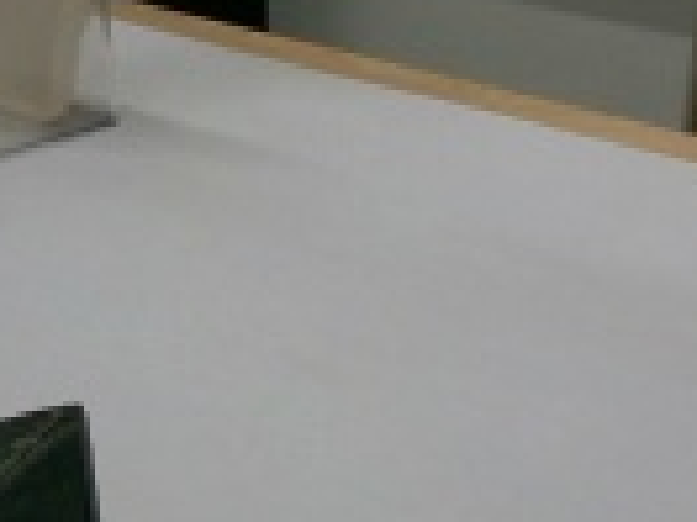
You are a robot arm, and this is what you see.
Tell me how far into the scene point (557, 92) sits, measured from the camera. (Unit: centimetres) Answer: 167.9
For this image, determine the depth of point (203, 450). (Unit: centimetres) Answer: 27.6
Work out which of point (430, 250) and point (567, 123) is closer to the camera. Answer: point (430, 250)
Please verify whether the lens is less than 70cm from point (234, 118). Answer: yes
